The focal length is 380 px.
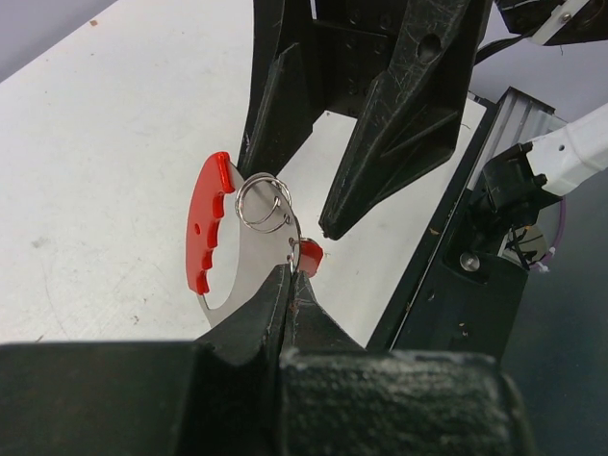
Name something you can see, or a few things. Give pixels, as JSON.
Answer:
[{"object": "keyring", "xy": [239, 201]}]

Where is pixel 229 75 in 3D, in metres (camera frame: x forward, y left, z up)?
(0.666, 0.131, 0.268)

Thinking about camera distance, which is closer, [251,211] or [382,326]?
[251,211]

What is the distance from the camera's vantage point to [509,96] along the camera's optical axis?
71.7 cm

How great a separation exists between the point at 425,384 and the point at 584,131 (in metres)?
0.491

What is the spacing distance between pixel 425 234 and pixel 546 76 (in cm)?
38.5

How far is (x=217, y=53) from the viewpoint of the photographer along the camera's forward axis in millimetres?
687

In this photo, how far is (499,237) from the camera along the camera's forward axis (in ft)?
1.854

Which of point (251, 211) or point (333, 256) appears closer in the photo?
point (251, 211)

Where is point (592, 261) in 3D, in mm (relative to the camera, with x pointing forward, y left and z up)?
(579, -446, -51)

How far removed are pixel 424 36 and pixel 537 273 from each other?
0.539 meters

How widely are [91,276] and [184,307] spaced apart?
0.425ft

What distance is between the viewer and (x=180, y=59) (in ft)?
2.203

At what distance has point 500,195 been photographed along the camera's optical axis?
1.569 ft

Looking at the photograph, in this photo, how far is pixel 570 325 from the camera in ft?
1.737

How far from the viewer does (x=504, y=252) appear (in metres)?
0.565

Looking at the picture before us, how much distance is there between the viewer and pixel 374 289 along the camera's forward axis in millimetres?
523

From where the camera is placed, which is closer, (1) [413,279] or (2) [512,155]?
(2) [512,155]
